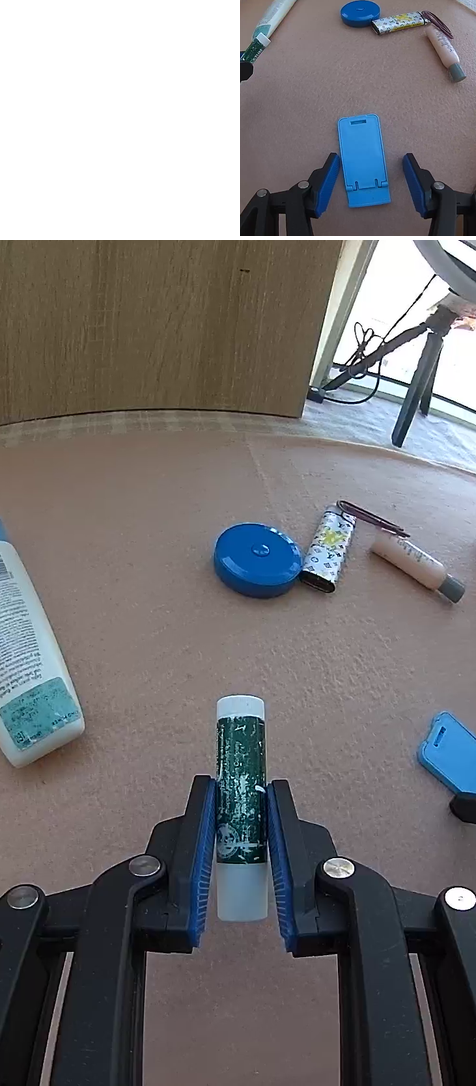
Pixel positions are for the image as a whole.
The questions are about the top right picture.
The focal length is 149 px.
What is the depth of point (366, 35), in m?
0.153
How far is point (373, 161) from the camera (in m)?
0.119
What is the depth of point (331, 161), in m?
0.104
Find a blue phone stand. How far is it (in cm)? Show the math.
Location: (363, 160)
Edge pixels: (342, 163), (384, 158)
Span in the image = sqrt((384 - 342)^2 + (163 - 158)^2) = 42 px
Physical span ≈ 3.6 cm
Distance from the camera = focal length * physical span / span in the image = 149 * 3.6 / 42 = 12.8 cm
